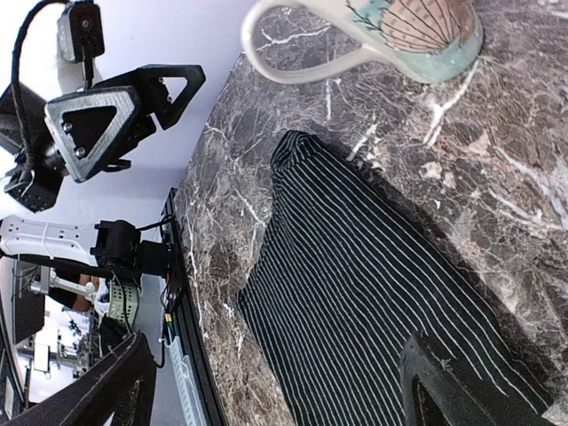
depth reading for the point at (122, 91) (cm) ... 16
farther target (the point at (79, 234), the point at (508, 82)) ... point at (79, 234)
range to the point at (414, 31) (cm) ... 13
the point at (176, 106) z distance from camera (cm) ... 23
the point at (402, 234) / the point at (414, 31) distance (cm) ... 12
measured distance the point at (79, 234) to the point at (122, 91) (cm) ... 38
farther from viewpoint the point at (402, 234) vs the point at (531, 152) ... point at (402, 234)
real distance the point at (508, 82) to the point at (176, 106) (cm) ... 24
